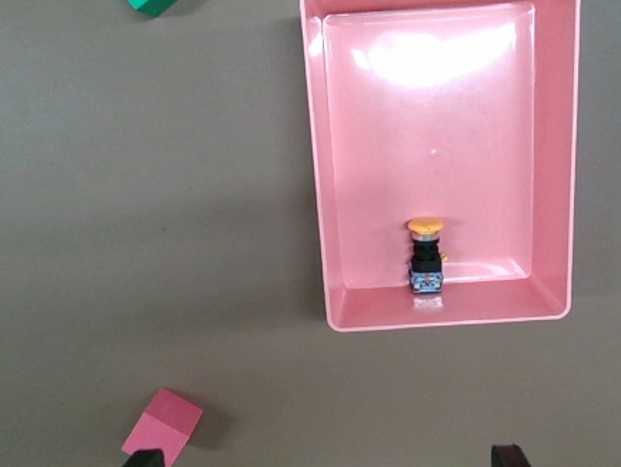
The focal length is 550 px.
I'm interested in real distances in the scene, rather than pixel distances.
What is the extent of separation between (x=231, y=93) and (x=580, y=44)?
36.8 cm

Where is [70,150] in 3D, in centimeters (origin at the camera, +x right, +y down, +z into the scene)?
(-26.3, -9.1, 63.9)

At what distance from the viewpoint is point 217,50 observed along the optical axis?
59.5 centimetres

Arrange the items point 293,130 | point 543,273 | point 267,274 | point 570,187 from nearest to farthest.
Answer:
point 570,187
point 543,273
point 293,130
point 267,274

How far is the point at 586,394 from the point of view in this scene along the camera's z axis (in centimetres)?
64.2

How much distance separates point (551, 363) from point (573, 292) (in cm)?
9.4

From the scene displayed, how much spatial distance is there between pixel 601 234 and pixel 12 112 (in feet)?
2.183

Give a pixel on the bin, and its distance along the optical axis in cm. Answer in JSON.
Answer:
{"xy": [434, 152], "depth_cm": 59.5}

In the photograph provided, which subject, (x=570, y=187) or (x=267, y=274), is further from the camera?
(x=267, y=274)

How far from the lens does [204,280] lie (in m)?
0.660

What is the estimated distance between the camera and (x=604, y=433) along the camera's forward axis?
65.2 centimetres

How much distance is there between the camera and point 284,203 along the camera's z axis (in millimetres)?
627

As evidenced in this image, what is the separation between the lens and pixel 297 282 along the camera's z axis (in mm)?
648

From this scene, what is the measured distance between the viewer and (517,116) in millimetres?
574

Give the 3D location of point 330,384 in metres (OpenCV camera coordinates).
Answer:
(0.025, 0.187, 0.676)

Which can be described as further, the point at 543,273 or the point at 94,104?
the point at 94,104

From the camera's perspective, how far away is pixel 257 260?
64.7 cm

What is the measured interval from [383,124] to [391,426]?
1.216ft
